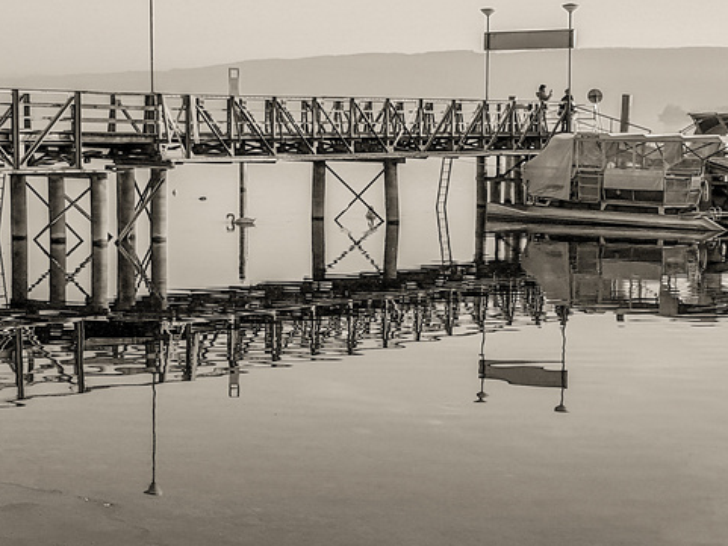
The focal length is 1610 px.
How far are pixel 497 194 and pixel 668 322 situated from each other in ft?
88.3

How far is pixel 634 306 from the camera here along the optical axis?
3331cm

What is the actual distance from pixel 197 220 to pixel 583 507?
43.7m

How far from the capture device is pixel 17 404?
20.9 meters

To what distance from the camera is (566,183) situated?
50.8 m

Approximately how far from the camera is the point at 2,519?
593 inches

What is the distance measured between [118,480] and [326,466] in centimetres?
228

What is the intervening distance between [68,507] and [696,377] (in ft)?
38.0

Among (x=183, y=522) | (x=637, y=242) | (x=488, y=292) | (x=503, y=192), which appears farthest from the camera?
(x=503, y=192)

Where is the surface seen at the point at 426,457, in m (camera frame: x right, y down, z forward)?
(0.70, 2.08, 18.17)

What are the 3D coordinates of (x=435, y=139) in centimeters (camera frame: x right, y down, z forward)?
(223, -415, 5025)

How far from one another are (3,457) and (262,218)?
4346 centimetres

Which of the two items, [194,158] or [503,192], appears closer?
[194,158]

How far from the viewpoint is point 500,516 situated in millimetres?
15488

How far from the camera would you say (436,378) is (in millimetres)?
23845

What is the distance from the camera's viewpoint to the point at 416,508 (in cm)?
1577

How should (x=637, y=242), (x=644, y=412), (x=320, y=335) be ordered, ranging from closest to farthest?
(x=644, y=412)
(x=320, y=335)
(x=637, y=242)

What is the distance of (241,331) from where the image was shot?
28.5 metres

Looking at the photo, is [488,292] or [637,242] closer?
[488,292]

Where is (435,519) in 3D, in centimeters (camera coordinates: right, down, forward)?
(68, 235, 1535)

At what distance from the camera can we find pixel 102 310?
30448 mm

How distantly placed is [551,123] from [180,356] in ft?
118

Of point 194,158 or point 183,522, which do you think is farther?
point 194,158
